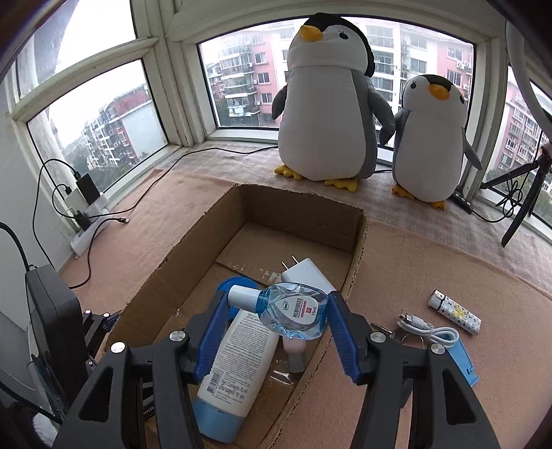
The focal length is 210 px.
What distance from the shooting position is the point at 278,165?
0.41 metres

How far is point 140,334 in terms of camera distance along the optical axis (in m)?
0.17

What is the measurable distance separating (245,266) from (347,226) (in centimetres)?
12.5

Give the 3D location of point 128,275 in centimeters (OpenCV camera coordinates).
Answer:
(-22.8, 5.4, 26.5)

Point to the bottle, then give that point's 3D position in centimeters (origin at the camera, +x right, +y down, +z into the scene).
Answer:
(293, 310), at (0.8, 3.6, 10.4)

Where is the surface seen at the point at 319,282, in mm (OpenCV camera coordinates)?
(39, 39, 193)

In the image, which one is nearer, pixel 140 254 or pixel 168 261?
pixel 168 261

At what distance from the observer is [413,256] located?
0.23 m

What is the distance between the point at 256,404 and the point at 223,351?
2.31 inches

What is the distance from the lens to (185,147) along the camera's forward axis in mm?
556

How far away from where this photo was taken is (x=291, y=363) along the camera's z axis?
0.517 ft

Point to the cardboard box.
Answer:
(193,238)

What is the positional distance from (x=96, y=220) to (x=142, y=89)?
0.37 meters

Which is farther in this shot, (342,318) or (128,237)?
(128,237)

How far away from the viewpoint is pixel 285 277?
204mm

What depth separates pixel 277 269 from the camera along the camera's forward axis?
0.24 m

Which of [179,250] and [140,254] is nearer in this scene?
[179,250]

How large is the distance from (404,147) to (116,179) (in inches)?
25.71

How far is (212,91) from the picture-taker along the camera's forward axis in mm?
476
